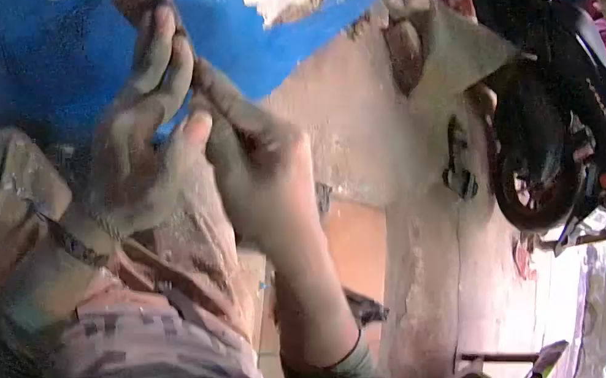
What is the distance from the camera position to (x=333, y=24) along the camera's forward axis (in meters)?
0.320

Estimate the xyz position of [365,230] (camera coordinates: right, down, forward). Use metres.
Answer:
(0.177, 0.113, 1.047)

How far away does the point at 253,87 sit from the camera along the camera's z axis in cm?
43.1

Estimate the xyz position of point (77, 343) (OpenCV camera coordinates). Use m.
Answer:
(-0.202, 0.153, 0.291)

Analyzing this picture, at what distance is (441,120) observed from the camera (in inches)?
52.77

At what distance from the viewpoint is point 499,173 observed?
5.222 ft

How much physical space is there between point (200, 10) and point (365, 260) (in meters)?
0.858

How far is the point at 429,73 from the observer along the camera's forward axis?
1.268m

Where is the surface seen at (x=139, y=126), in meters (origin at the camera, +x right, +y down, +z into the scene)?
(-0.098, -0.039, 0.212)

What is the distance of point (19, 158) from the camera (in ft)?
1.305

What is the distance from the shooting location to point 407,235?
1.179 metres

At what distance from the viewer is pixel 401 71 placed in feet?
3.850

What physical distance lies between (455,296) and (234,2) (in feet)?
4.559

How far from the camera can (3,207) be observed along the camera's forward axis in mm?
347
